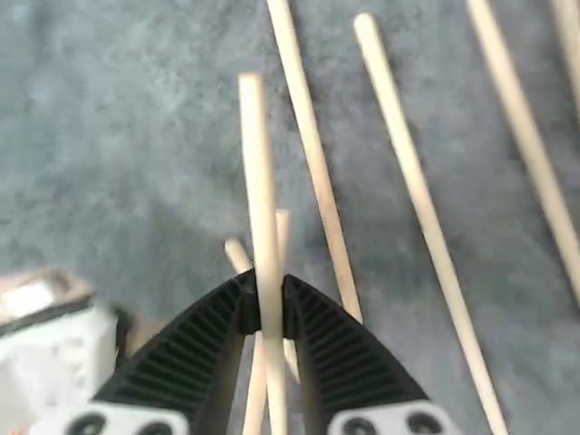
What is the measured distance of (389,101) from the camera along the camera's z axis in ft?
0.44

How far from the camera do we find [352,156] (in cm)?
14.1

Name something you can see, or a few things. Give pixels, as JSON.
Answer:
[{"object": "chopsticks", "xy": [256, 163]}]

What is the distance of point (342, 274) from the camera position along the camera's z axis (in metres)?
0.15

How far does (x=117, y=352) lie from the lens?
178 millimetres

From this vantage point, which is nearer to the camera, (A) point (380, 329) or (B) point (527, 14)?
(B) point (527, 14)

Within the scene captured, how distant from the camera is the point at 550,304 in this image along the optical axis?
148mm

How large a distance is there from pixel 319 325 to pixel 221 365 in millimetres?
27

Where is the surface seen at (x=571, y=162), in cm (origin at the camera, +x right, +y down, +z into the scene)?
(9.3, -1.7, 13.4)

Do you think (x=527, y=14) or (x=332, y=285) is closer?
(x=527, y=14)

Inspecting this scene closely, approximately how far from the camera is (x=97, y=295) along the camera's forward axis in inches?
6.83

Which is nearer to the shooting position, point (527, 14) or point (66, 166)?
point (527, 14)

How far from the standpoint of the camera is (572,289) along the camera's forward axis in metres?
0.15

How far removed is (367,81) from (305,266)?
2.74 inches

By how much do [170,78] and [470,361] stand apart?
15.2cm

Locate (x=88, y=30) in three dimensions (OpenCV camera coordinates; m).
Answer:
(-0.069, -0.064, 0.144)

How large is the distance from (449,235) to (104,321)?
0.14m

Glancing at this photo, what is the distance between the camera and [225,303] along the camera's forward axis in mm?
111
